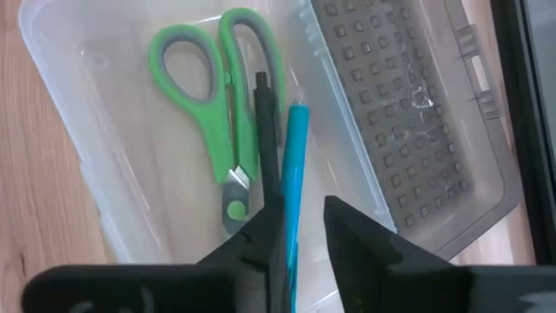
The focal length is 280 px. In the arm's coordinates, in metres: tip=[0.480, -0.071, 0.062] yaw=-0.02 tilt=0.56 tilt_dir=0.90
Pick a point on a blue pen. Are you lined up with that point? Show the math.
Blue pen: at (294, 174)
Where the gripper would land: (259, 197)
Gap right in the picture ~ 0.017 m
Gap up in the picture ~ 0.013 m
Picture right, in the arm's axes = (cos(yaw), sin(yaw)) = (cos(-0.02), sin(-0.02)) = (1.000, -0.020)
Picture up, in the arm's axes = (-sin(yaw), cos(yaw)) = (0.020, 1.000)
Move = gap right * picture right + gap up * picture up = 0.017 * (1.000, -0.020) + 0.013 * (0.020, 1.000) = (0.017, 0.013) m
New position = tip + move = (0.480, -0.071) + (0.017, 0.013) = (0.497, -0.058) m
Length of the move = sqrt(0.017**2 + 0.013**2) = 0.021 m
Lined up (within 0.02 m)? 0.021 >= 0.02, so no
